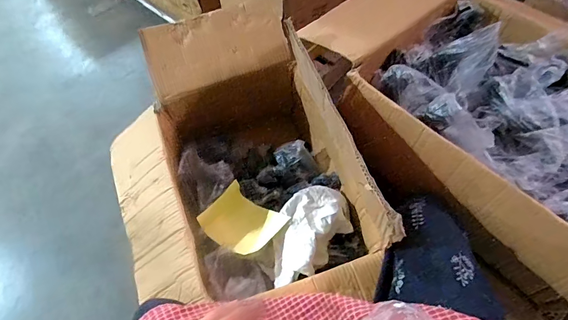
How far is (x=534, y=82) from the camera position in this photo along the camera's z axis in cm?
72.6

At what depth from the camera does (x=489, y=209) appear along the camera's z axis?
0.62m

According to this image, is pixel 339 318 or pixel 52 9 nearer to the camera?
pixel 339 318

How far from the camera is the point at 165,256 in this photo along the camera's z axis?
700 mm

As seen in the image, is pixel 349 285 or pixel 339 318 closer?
pixel 339 318

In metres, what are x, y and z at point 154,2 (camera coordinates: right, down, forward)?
(-0.598, -0.727, 1.685)

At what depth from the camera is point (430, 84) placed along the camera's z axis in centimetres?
69.6

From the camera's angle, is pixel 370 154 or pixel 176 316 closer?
pixel 176 316

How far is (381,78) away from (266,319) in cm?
51.4

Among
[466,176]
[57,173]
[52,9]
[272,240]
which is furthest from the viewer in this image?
[52,9]

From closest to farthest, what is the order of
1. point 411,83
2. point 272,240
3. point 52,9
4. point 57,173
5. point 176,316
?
point 176,316
point 411,83
point 272,240
point 57,173
point 52,9

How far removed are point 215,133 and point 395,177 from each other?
1.505 feet

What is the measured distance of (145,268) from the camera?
0.72m

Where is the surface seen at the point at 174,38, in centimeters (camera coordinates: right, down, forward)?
(-25.9, -28.6, 86.2)

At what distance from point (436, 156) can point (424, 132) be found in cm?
4.8

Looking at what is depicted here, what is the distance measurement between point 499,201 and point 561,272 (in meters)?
0.14

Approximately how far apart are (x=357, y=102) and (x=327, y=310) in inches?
15.01

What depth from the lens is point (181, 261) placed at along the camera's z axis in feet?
2.20

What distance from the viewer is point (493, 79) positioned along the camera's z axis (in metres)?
0.75

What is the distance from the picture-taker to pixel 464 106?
76.9 centimetres

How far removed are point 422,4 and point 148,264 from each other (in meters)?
0.87

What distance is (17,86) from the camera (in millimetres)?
1525

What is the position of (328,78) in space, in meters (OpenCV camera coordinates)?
(0.088, -0.163, 0.736)
